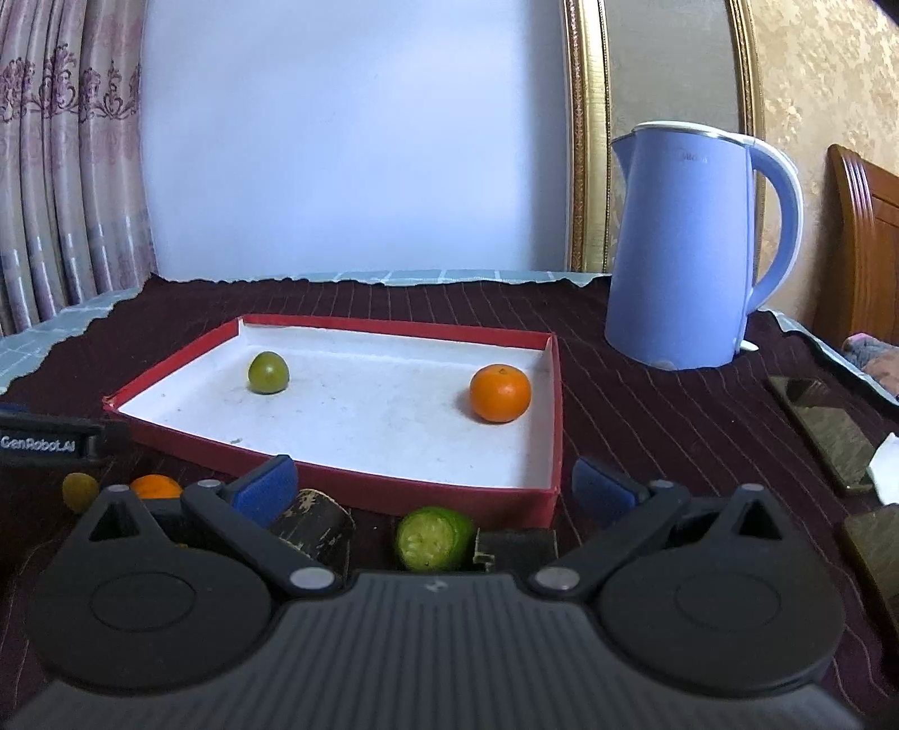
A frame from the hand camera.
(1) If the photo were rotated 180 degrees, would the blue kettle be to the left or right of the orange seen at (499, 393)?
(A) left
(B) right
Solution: A
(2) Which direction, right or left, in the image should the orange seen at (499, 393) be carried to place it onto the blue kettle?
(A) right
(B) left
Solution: A
